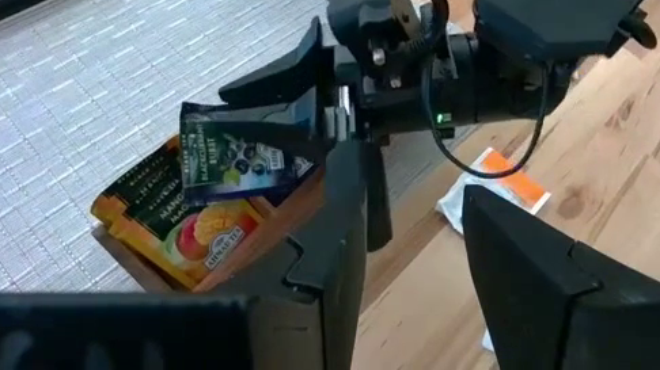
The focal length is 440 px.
Which side should I shove the wooden tray @ x=147, y=267 from, right or left, so it slides out of the frame across the closer side edge? right
Starting from the middle of the photo, should the arm slide left or right to avoid the tray stand orange sachets @ x=179, y=220? right
